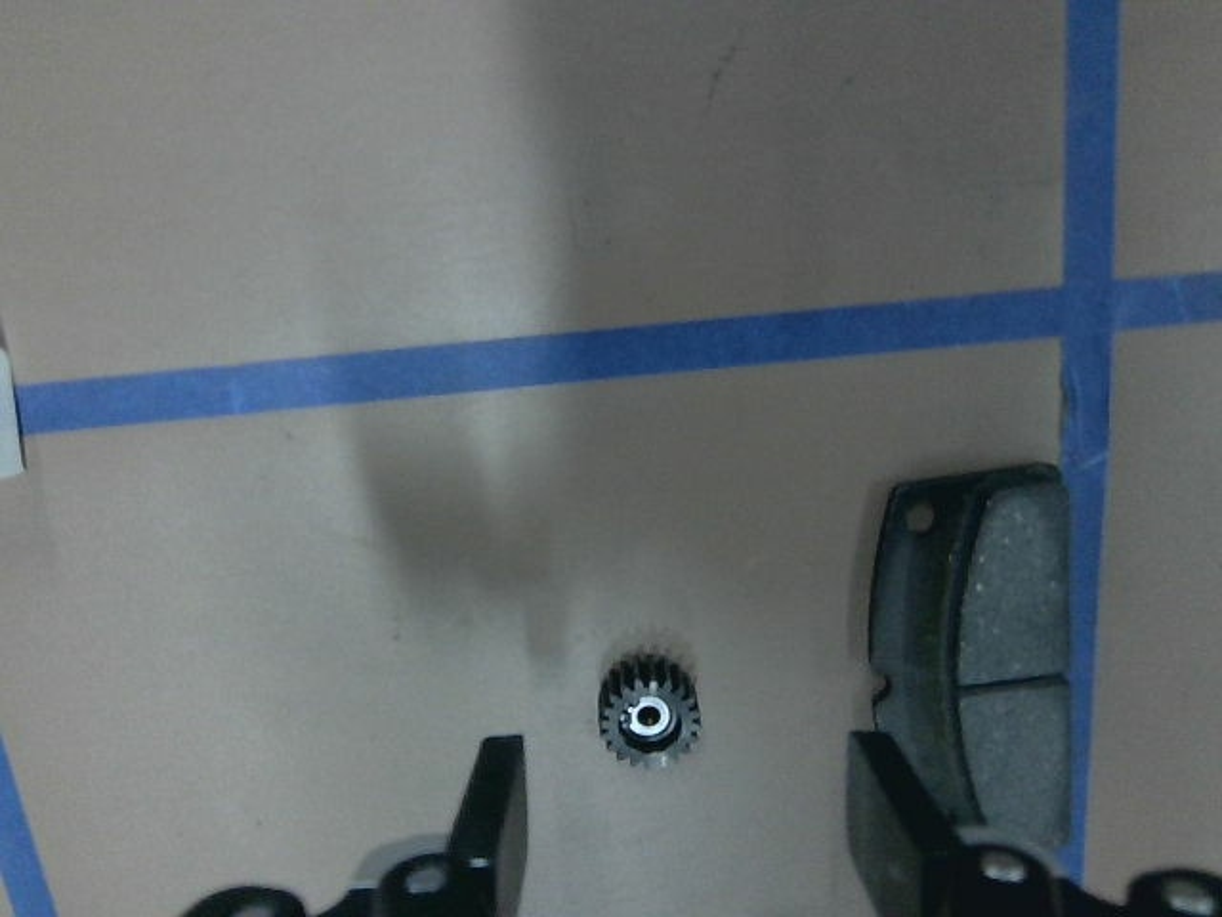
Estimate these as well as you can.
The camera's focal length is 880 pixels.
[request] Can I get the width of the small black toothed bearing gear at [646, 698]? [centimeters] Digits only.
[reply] 2.3
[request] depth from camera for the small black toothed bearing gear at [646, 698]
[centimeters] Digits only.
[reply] 19.5
